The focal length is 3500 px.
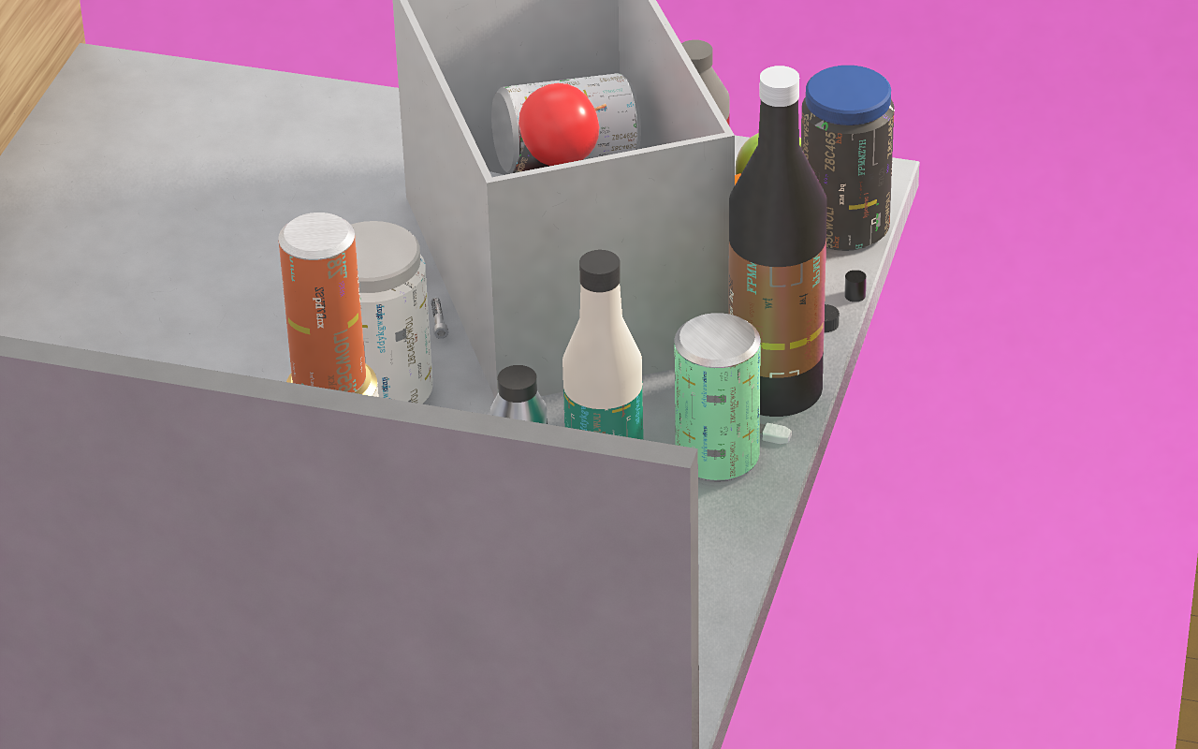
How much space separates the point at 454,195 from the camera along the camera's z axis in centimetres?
281.9

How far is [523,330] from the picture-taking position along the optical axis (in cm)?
277.8

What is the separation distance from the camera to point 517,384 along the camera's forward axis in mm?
2669

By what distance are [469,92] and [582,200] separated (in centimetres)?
30.7

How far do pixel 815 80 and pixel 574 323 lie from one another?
311mm

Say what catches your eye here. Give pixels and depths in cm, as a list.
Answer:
- USB stick [775, 433]: 276.7 cm
- bolt [438, 319]: 288.9 cm

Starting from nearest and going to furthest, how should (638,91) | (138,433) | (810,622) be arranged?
(138,433) → (638,91) → (810,622)

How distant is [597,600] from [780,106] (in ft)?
1.62

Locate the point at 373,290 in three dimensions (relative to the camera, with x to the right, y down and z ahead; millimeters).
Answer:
(-175, -65, 2720)

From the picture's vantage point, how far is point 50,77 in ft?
10.45

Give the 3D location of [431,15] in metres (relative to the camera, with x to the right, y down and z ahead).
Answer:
(-0.140, -0.300, 2.928)

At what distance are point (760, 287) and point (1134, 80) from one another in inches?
84.48

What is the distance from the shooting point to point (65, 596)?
245.6cm

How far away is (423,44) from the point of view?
2.83 metres

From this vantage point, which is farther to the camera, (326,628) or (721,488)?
(721,488)

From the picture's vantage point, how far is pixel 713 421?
2694 mm

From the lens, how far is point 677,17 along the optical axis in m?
4.90

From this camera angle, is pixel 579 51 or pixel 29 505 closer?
pixel 29 505
